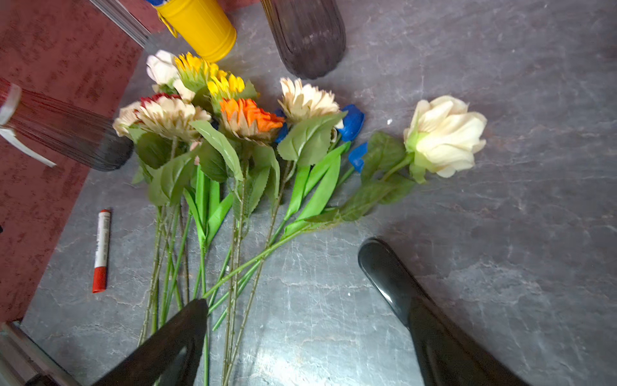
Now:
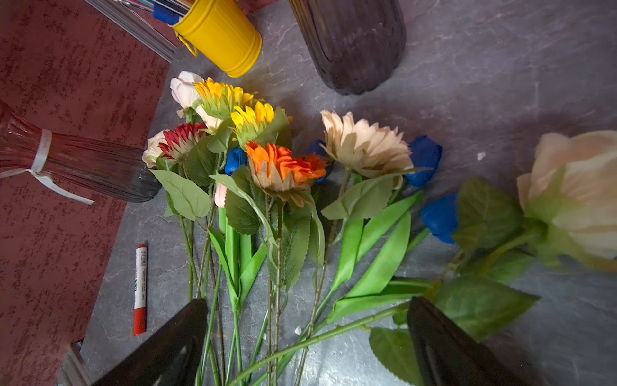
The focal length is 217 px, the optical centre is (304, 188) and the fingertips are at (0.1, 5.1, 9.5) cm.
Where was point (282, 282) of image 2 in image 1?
[245, 215]
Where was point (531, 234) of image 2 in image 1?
[407, 160]
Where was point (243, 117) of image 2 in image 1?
[218, 87]
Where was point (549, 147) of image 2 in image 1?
[419, 107]
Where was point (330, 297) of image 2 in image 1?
[283, 225]
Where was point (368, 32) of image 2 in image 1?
[320, 34]
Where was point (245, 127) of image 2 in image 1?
[220, 95]
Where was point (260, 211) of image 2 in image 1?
[230, 152]
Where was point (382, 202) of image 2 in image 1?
[323, 150]
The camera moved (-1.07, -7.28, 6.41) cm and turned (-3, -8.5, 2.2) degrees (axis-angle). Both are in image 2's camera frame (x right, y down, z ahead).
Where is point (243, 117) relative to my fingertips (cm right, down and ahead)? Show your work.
Same point in image 1: (218, 87)
Lens distortion: small, but non-square pixels can throw off triangulation
Estimated depth ≈ 26.1 cm
Right of the camera ≈ -7.3 cm
Down from the camera ≈ -8.0 cm
Offset = (right, down, depth) − fingertips = (-7.3, -8.0, 26.1) − (0.1, 5.1, 9.5) = (-7.4, -13.1, 16.6) cm
Would the fingertips close on that exact spot? no
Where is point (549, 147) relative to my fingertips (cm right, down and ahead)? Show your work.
Same point in image 1: (419, 107)
Lens distortion: small
Without the rotation = (419, 107) rotated by (3, 8.5, -2.2) degrees = (464, 79)
Disparity in x = 464 − 549 = -85 px
Pixels from centre = 464 − 304 = 160 px
Depth = (focal length × move right − pixels from centre × move ahead) ÷ disparity = (217 × (-1.07) − 160 × 6.41) ÷ (-85) = (-232.19 − 1025.6) ÷ (-85) = -1257.79 ÷ (-85) = 14.8 cm
Right of the camera ≈ 16.9 cm
Down from the camera ≈ -2.6 cm
Offset = (right, down, depth) − fingertips = (16.9, -2.6, 14.8) − (0.1, 5.1, 9.5) = (16.8, -7.7, 5.3) cm
Would the fingertips close on that exact spot? no
